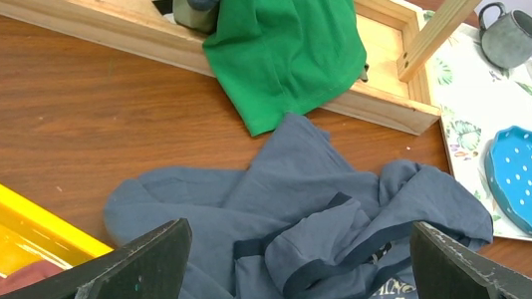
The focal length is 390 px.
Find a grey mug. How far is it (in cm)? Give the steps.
Location: (511, 31)
Edges: (488, 61), (521, 11)
Span in the image = sqrt((521 - 488)^2 + (61 - 11)^2) = 60 px
Real span: about 10.9 cm
Depth = focal length * real span / span in the image = 390 * 10.9 / 60 = 70.8 cm
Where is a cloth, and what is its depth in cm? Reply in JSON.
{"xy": [300, 227], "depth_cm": 34.5}
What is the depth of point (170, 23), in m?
0.428
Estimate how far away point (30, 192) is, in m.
0.346
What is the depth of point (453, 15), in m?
0.517
